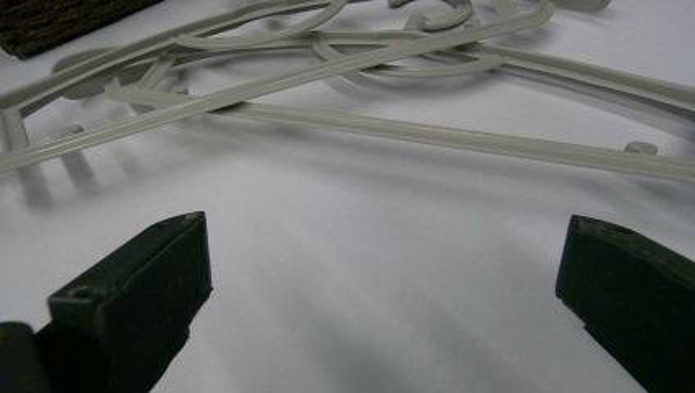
1. does the surface at (161, 35) sit further than 4 in away from the lens
(yes/no)
Yes.
2. From the surface at (443, 149), how far is the surface at (284, 38)? A rough figure will do.
5 in.
3. The surface at (284, 38) and the surface at (587, 166): which of them is farther from the lens?
The surface at (284, 38).
4. Need depth of the surface at (322, 318) from the camera. A rough figure will do.
5 in.
5. By what amount is the surface at (443, 149) deeper than the surface at (467, 218)? A rough figure will do.
1 in.
6. how far apart the surface at (161, 35) and the surface at (471, 140)
A rough figure will do.
8 in.
7. What's the distance between the surface at (322, 318) and the surface at (467, 218)? A rough figure will do.
3 in.
